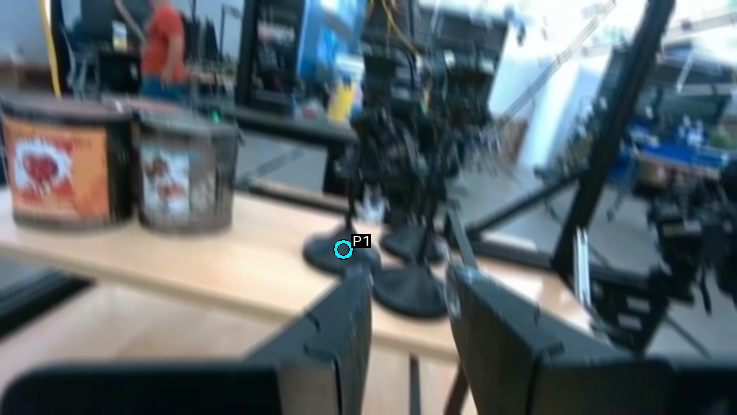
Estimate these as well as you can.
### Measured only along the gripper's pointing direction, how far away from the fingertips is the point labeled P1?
Roughly 17.8 cm

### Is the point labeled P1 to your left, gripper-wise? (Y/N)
Y

